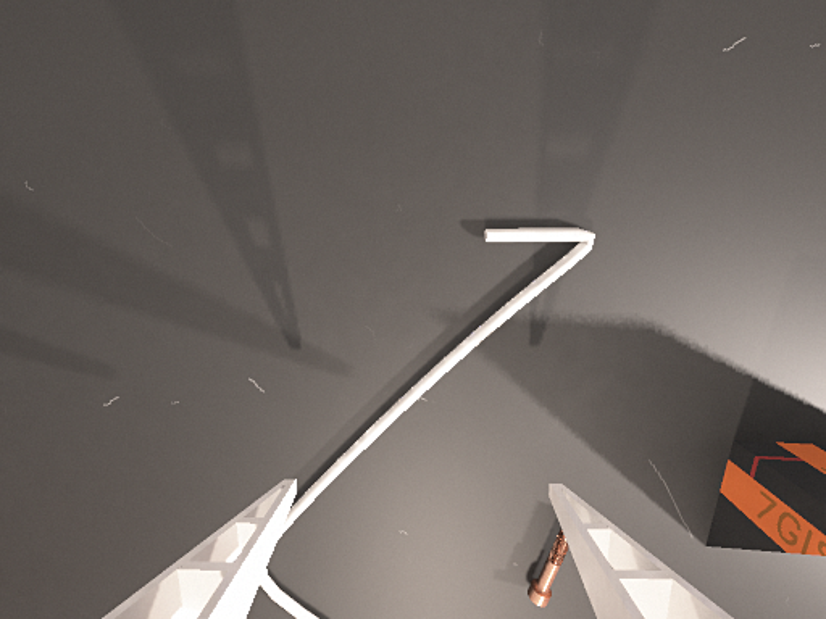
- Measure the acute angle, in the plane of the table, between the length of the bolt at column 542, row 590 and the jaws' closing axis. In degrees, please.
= 73
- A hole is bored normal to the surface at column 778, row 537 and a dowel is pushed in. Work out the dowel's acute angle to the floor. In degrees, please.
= 0
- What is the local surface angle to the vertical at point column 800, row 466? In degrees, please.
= 0
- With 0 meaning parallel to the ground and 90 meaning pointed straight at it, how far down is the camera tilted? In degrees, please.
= 77
